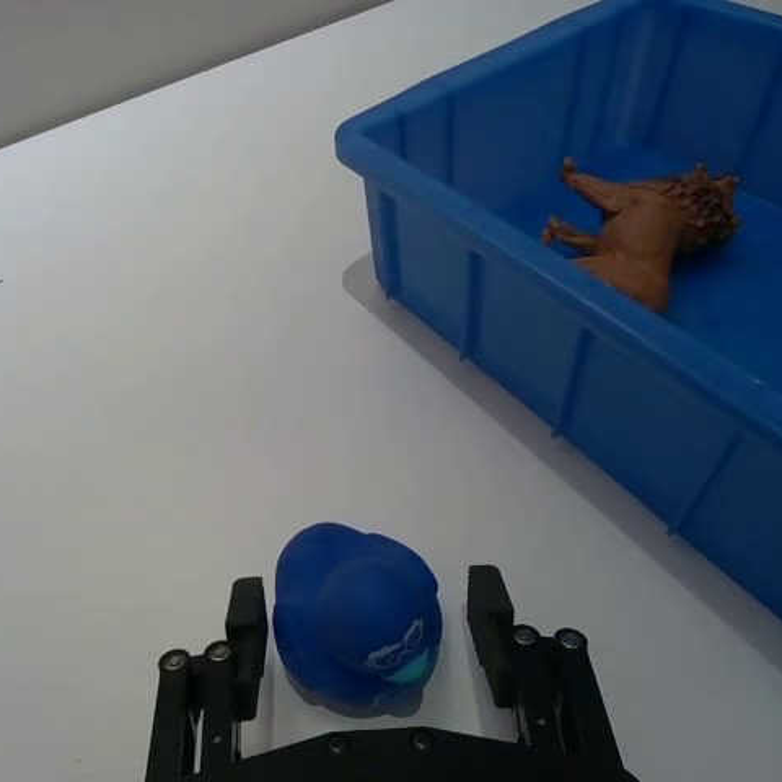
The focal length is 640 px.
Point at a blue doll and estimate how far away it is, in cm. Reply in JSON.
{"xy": [354, 611], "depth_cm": 15.0}
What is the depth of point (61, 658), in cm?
19.8
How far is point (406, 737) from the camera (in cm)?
12.2
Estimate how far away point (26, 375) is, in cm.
27.8
